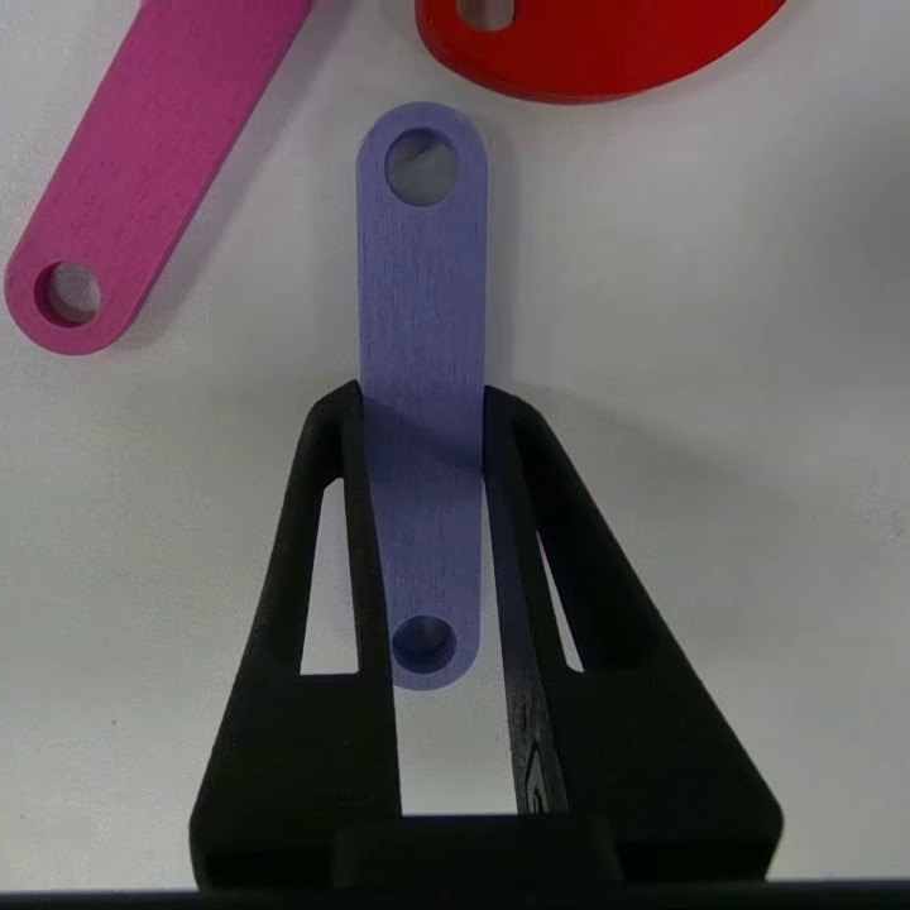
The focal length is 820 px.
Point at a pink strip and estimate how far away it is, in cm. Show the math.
Position in the image: (202, 46)
Opposite edges: (81, 120), (205, 190)
Size in the image = sqrt((205 - 81)^2 + (190 - 120)^2) = 142 px
Real size ≈ 1.7 cm
Depth = focal length * real size / size in the image = 820 * 1.7 / 142 = 9.8 cm
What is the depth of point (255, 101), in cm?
9.8
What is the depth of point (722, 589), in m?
0.124
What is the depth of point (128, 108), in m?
0.098
